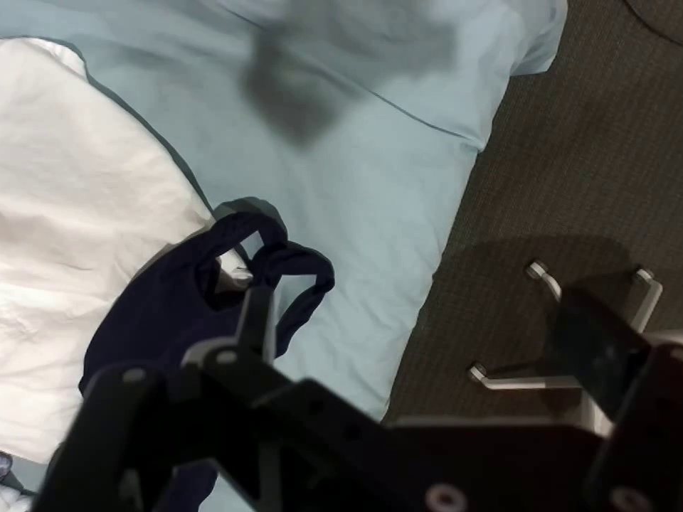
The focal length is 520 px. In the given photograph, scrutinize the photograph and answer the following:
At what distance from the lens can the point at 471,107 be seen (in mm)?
530

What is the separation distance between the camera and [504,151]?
1.455m

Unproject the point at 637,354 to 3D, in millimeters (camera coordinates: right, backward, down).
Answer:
(71, -128, 24)

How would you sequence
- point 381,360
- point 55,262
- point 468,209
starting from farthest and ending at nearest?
point 468,209 > point 381,360 > point 55,262

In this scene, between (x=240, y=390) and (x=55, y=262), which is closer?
(x=240, y=390)

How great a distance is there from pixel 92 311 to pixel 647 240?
1666 mm

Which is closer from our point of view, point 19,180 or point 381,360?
point 19,180

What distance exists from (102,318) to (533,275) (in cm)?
137.7

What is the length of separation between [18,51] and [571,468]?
478mm

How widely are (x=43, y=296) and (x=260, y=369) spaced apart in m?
0.396

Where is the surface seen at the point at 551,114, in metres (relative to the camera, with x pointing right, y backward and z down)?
(0.570, -1.448, -0.387)

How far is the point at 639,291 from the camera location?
5.519 ft

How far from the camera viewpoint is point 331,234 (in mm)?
527

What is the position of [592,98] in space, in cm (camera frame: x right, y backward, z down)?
(68.5, -145.8, -43.2)

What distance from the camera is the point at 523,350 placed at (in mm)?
1679

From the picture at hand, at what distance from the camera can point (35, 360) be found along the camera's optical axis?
44.2cm

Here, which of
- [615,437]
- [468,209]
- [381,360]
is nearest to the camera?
[615,437]

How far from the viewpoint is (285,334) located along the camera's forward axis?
53.6 centimetres

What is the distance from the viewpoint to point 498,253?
1.549 meters

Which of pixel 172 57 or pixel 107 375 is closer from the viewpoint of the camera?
pixel 107 375

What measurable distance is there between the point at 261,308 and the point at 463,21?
448 millimetres

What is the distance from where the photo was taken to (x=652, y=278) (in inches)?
66.34

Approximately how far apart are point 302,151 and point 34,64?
0.231 metres
